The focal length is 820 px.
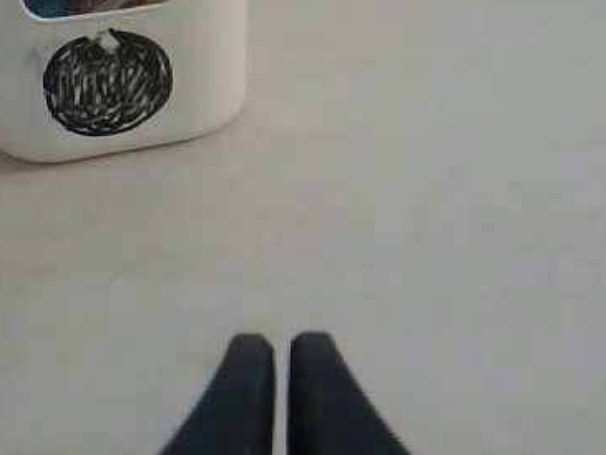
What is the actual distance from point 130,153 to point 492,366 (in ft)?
0.79

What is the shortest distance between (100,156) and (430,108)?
0.667 feet

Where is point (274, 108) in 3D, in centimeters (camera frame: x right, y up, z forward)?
(-1.8, 7.5, 51.0)

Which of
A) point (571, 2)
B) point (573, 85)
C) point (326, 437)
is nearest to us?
point (326, 437)

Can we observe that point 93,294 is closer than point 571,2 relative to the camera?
Yes

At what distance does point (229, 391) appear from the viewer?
0.322 ft

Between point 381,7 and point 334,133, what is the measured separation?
0.587ft

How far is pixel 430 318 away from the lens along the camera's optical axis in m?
0.37

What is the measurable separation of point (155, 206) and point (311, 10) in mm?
255

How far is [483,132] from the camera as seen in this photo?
486 mm

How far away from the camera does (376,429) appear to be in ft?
0.30

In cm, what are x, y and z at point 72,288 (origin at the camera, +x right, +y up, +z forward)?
(-10.9, -2.8, 38.9)

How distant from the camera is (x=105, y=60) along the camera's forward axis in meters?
0.42

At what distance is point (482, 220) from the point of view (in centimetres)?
42.3

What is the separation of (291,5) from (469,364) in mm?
364

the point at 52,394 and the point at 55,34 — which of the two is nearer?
the point at 52,394

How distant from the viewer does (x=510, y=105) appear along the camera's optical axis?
0.51 metres

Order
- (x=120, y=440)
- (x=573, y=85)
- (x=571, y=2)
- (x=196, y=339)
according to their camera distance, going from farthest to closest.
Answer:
(x=571, y=2) > (x=573, y=85) > (x=196, y=339) > (x=120, y=440)

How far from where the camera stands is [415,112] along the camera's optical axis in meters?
0.51

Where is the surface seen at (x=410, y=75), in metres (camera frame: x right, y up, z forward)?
(0.072, 0.101, 0.539)

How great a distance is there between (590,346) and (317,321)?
0.385 feet

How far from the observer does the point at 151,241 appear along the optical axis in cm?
41.4

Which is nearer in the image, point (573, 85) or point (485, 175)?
point (485, 175)
